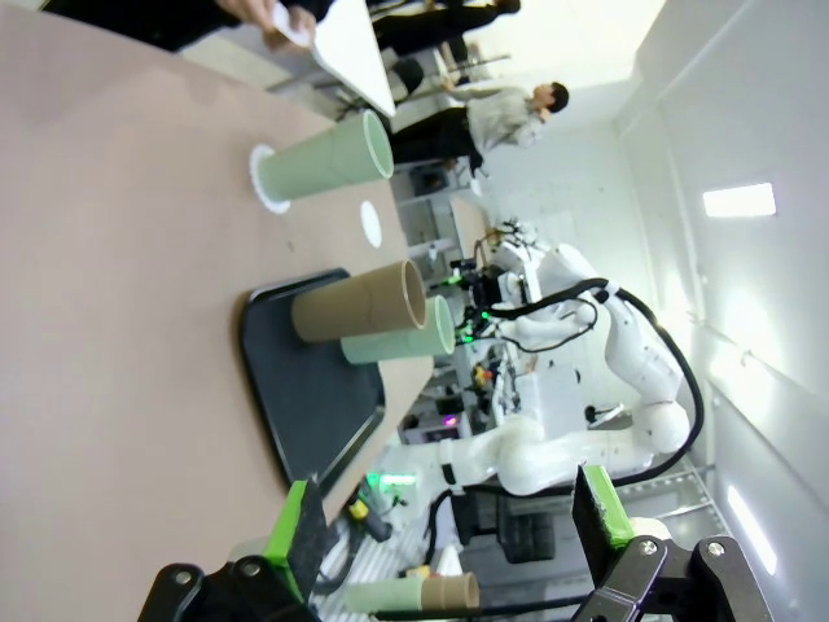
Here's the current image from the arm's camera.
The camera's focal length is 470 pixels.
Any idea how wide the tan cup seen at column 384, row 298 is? 7.0 cm.
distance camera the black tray 62.0 cm.
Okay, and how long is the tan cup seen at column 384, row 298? 17.2 cm.
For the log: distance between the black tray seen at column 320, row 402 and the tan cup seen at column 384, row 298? 17.9 cm.
